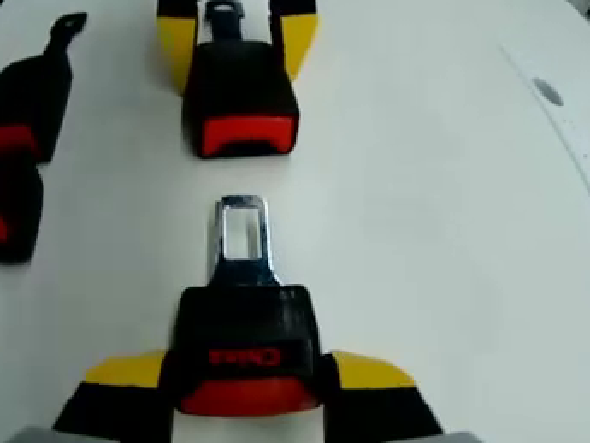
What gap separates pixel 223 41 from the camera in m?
0.184

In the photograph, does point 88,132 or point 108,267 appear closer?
point 108,267

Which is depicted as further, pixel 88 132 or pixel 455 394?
pixel 88 132

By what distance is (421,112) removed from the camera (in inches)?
8.70

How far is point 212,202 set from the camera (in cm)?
16.2

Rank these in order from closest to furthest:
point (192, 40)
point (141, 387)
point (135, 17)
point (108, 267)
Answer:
point (141, 387), point (108, 267), point (192, 40), point (135, 17)

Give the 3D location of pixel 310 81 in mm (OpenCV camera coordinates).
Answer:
(12, -87, 214)

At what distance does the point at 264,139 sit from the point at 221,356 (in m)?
0.101

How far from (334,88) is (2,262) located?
0.688 ft

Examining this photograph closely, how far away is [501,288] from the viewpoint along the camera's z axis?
0.171 metres

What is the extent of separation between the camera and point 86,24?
21.3cm

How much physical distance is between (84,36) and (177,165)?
147 millimetres

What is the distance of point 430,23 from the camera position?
293mm

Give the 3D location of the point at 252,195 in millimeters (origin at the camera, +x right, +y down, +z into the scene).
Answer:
(-19, -11, 160)

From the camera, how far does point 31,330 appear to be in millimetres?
117

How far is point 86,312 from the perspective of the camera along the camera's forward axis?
12.8cm

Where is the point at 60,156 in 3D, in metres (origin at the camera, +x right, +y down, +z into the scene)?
(-0.121, -0.033, 0.157)

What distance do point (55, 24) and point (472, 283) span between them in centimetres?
32.9

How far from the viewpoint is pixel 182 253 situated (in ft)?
0.487

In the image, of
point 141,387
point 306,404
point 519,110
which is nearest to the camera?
point 141,387

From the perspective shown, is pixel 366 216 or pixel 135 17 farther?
pixel 135 17

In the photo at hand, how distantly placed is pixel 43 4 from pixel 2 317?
28.2cm

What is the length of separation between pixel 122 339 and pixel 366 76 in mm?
212
